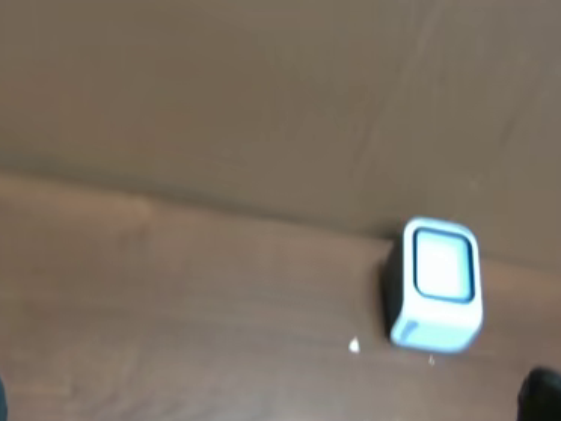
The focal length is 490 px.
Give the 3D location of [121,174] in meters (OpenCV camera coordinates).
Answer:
(-0.200, -0.045, 0.606)

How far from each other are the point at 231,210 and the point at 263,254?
0.252ft

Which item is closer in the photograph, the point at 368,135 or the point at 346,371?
the point at 346,371

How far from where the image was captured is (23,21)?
18.72 inches

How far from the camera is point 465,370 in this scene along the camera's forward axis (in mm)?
545

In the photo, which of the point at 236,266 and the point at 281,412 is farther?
the point at 236,266

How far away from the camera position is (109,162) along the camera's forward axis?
0.594 metres

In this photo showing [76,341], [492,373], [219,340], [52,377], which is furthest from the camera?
[492,373]

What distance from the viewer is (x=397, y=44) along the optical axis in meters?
0.483

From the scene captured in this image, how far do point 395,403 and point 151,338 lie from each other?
25.6cm

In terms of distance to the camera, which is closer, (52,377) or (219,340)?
(52,377)

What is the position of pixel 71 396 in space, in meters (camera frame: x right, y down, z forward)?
(-0.188, 0.167, 0.426)

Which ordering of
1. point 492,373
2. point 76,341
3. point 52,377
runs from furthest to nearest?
point 492,373 > point 76,341 > point 52,377

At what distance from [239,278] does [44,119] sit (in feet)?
0.954

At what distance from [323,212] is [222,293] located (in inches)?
7.15

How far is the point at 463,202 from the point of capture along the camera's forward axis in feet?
2.049

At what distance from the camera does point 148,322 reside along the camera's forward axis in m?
0.493

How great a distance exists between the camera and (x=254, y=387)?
47.3cm

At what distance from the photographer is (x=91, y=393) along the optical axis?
1.417 feet

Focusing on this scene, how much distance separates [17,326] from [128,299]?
0.109 m

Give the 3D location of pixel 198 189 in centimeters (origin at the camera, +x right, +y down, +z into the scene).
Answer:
(-10.5, -2.7, 62.1)

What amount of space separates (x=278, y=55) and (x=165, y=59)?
0.116m

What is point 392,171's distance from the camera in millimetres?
592
